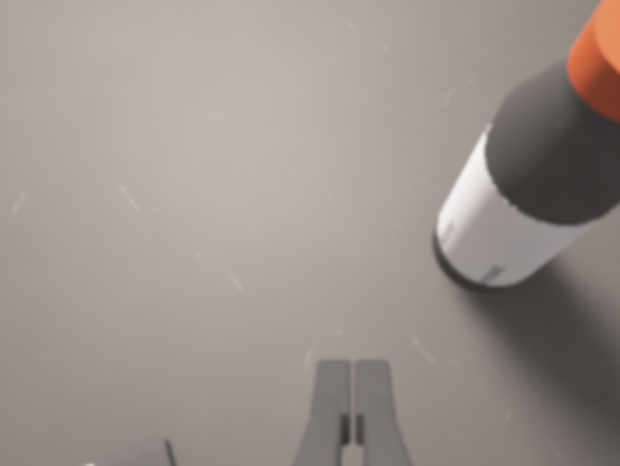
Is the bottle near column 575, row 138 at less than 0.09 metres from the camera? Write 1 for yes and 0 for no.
0
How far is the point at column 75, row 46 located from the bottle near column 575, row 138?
Approx. 0.26 metres.
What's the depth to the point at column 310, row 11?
Approx. 0.30 metres.
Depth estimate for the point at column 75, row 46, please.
Approx. 0.29 metres.
